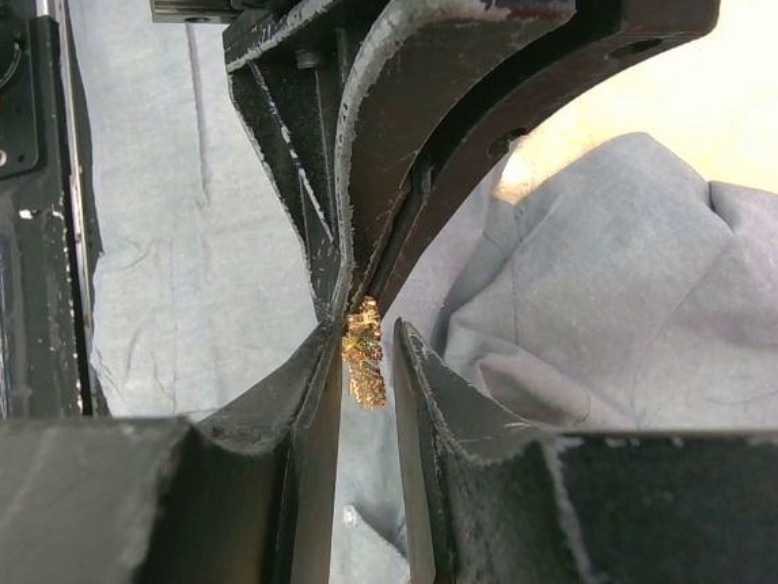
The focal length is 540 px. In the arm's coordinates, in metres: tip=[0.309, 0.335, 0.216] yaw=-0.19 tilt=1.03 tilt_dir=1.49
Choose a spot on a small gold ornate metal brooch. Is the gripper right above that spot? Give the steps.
Small gold ornate metal brooch: pixel (361, 352)
Spot straight below the gripper: (426, 337)
Error right in the picture ≈ -0.001 m
Error up in the picture ≈ -0.006 m
Picture right, in the arm's axes = (cos(yaw), sin(yaw)) = (cos(-0.19), sin(-0.19)) = (0.982, -0.189)
Picture up, in the arm's axes = (-sin(yaw), cos(yaw)) = (0.189, 0.982)
Move = error right * picture right + error up * picture up = -0.001 * (0.982, -0.189) + (-0.006) * (0.189, 0.982) = (-0.002, -0.006) m
Goal = tip + move = (0.309, 0.335) + (-0.002, -0.006) = (0.307, 0.329) m
Length of the move = sqrt((-0.002)^2 + (-0.006)^2) = 0.006 m
Lined up (within 0.02 m)? 0.006 < 0.02, so yes
